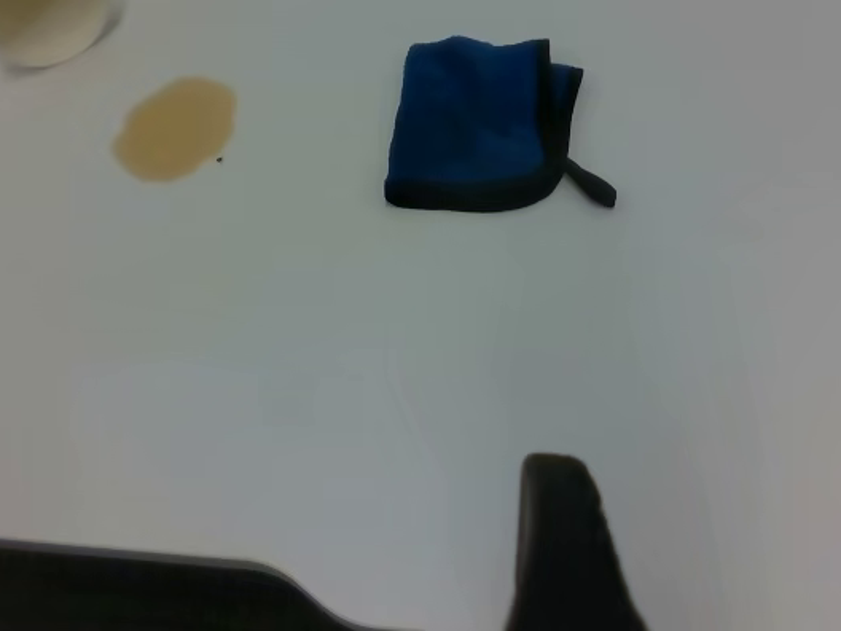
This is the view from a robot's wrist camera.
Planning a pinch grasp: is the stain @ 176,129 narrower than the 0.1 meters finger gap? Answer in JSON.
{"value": true}
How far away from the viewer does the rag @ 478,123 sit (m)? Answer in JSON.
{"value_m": 0.591}
